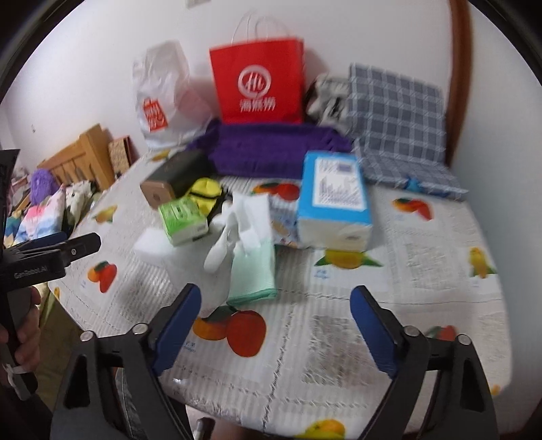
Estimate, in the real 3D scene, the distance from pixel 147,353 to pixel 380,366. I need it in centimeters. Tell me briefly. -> 9.3 centimeters
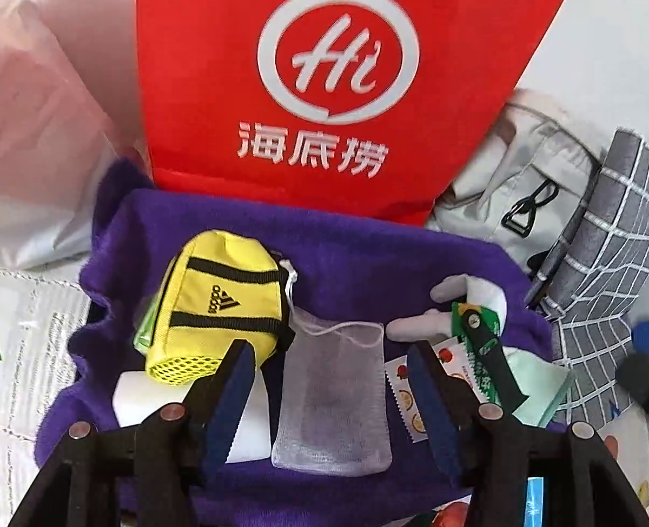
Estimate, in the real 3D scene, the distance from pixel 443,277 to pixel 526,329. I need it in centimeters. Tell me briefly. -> 8.9 centimeters
